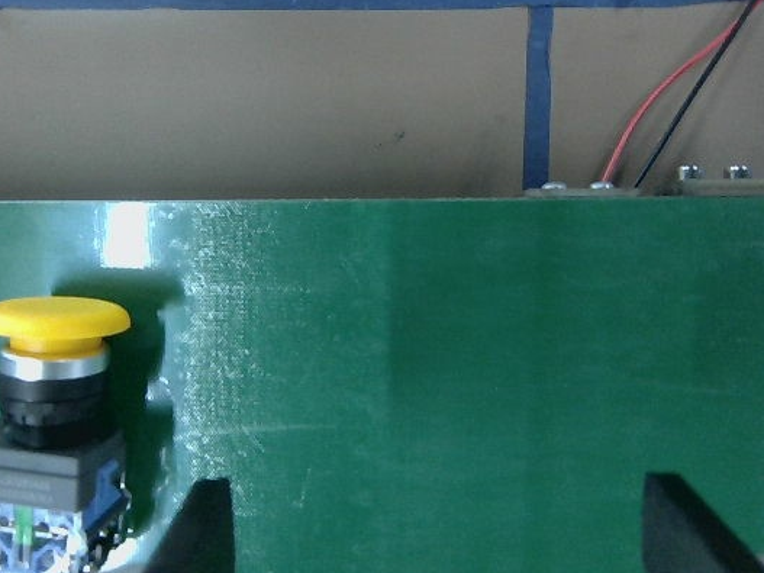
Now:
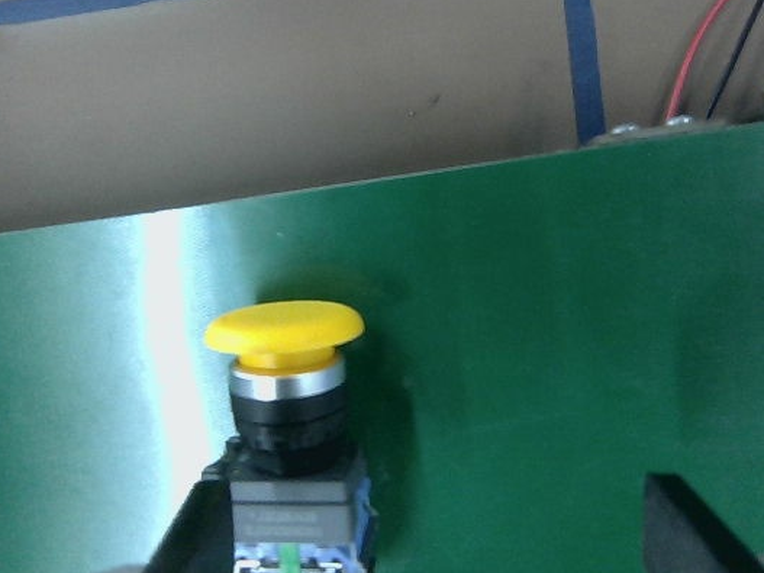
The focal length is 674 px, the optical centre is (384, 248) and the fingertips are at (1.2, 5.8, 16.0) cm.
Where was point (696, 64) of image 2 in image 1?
[634, 137]
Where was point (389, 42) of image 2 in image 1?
[366, 78]
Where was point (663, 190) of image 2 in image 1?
[578, 243]
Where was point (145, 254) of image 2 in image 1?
[107, 239]
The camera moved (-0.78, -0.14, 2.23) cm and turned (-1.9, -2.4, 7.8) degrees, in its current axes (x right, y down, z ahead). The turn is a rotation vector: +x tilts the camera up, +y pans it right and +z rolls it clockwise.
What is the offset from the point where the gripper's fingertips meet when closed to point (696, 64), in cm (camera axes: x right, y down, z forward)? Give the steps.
In image 1: (634, 137)
Lens distortion: small
With the camera's turn undone = (634, 137) rotated by (1.9, 2.4, -7.8) degrees = (649, 76)
Disparity in x = 649 - 696 = -47 px
Pixels from centre = 649 - 384 = 265 px
Depth = (focal length * move right - pixels from centre * move ahead) / disparity = (674 * (-0.78) - 265 * 2.23) / (-47) = (-525.72 - 590.95) / (-47) = -1116.67 / (-47) = 23.8 cm
Right of the camera = (x - centre x) * depth / focal length = (696 - 384) * 23.8 / 674 = 11.0 cm
Down from the camera = (y - centre y) * depth / focal length = (64 - 248) * 23.8 / 674 = -6.5 cm
From the fingertips = (right, down, depth) - fingertips = (11.0, -6.5, 23.8) - (1.2, 5.8, 16.0) = (9.8, -12.3, 7.8) cm
If I closed now, would that point be between the fingertips? no
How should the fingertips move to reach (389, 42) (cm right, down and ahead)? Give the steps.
In image 1: (366, 78)
Lens distortion: small
With the camera's turn undone = (366, 78) rotated by (1.9, 2.4, -7.8) degrees = (370, 56)
Disparity in x = 370 - 389 = -19 px
Pixels from centre = 370 - 384 = -14 px
Depth = (focal length * move right - pixels from centre * move ahead) / disparity = (674 * (-0.78) - (-14) * 2.23) / (-19) = (-525.72 - (-31.22)) / (-19) = -494.5 / (-19) = 26.0 cm
Right of the camera = (x - centre x) * depth / focal length = (389 - 384) * 26.0 / 674 = 0.2 cm
Down from the camera = (y - centre y) * depth / focal length = (42 - 248) * 26.0 / 674 = -7.9 cm
From the fingertips = (right, down, depth) - fingertips = (0.2, -7.9, 26.0) - (1.2, 5.8, 16.0) = (-1.0, -13.7, 10.0) cm
If I closed now, would that point be between the fingertips? no
